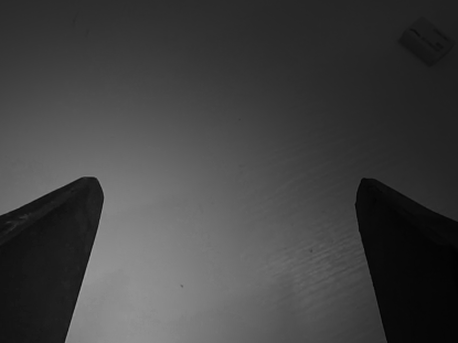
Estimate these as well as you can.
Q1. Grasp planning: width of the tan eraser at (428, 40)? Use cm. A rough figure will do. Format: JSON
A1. {"estimate_cm": 3}

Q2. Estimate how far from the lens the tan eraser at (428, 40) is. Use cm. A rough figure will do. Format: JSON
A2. {"estimate_cm": 31}

